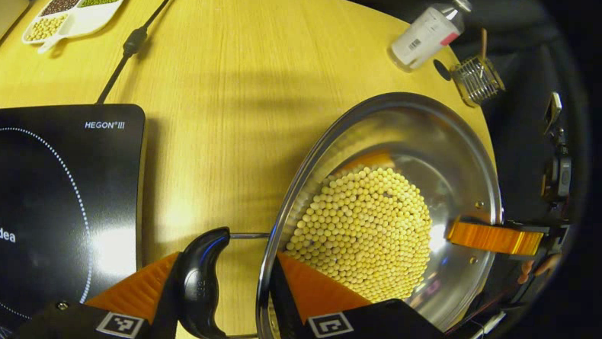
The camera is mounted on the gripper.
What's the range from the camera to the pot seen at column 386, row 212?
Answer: Around 22.5 cm.
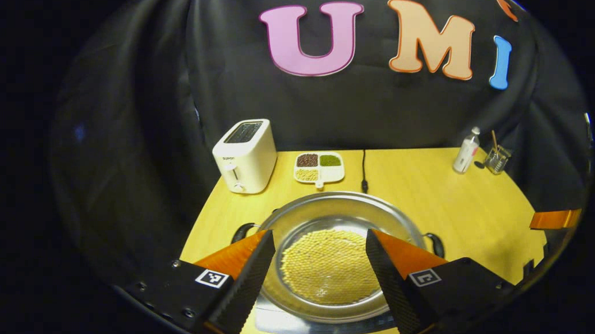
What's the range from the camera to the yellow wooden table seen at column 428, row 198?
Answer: Around 42.2 cm.
